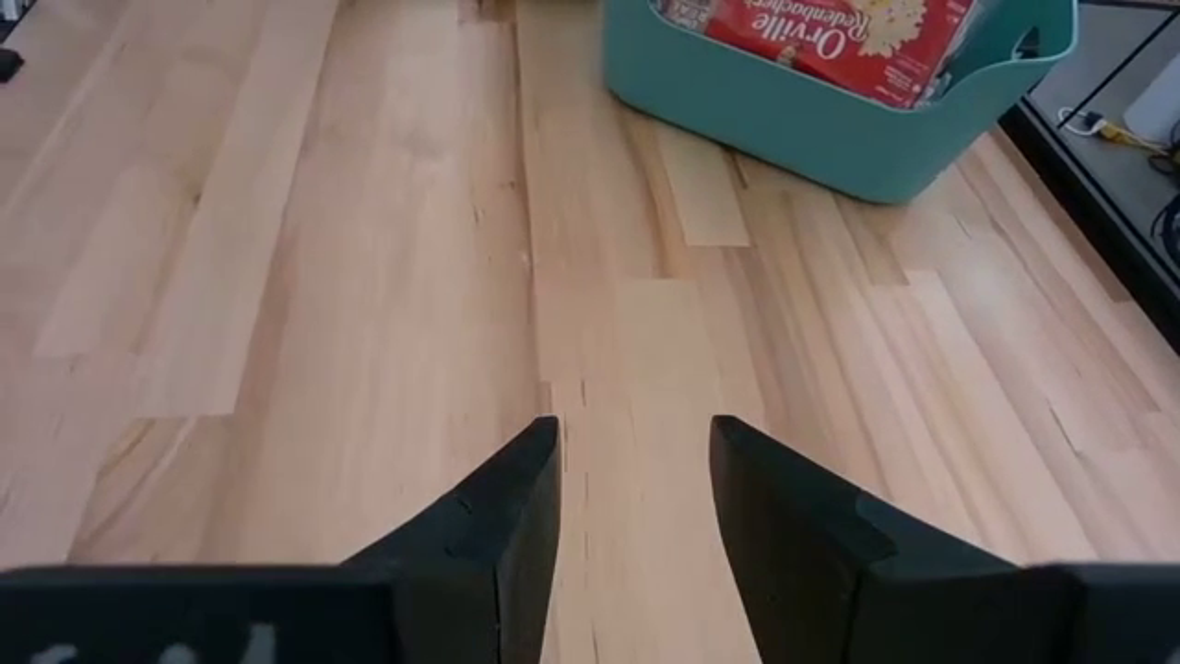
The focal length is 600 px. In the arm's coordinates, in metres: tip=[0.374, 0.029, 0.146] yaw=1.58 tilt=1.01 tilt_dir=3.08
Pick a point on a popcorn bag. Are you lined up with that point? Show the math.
Popcorn bag: pixel (871, 45)
Spot straight below the gripper: (569, 619)
Gap right in the picture ≈ 0.158 m
Gap up in the picture ≈ 0.284 m
Picture right, in the arm's axes = (cos(yaw), sin(yaw)) = (cos(1.58), sin(1.58)) = (-0.009, 1.000)
Picture up, in the arm's axes = (-sin(yaw), cos(yaw)) = (-1.000, -0.009)
Move = gap right · picture right + gap up · picture up = 0.158 · (-0.009, 1.000) + 0.284 · (-1.000, -0.009) = (-0.285, 0.155) m
Goal = tip + move = (0.374, 0.029) + (-0.285, 0.155) = (0.089, 0.184) m
Distance to move = √((-0.285)² + 0.155²) = 0.324 m
Lined up (within 0.02 m)? 0.324 ≥ 0.02, so no
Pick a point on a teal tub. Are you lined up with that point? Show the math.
Teal tub: pixel (871, 148)
Spot straight below the gripper: (569, 619)
Gap right in the picture ≈ 0.169 m
Gap up in the picture ≈ 0.249 m
Picture right, in the arm's axes = (cos(yaw), sin(yaw)) = (cos(1.58), sin(1.58)) = (-0.009, 1.000)
Picture up, in the arm's axes = (-sin(yaw), cos(yaw)) = (-1.000, -0.009)
Move = gap right · picture right + gap up · picture up = 0.169 · (-0.009, 1.000) + 0.249 · (-1.000, -0.009) = (-0.251, 0.167) m
Goal = tip + move = (0.374, 0.029) + (-0.251, 0.167) = (0.123, 0.196) m
Distance to move = √((-0.251)² + 0.167²) = 0.301 m
Lined up (within 0.02 m)? 0.301 ≥ 0.02, so no
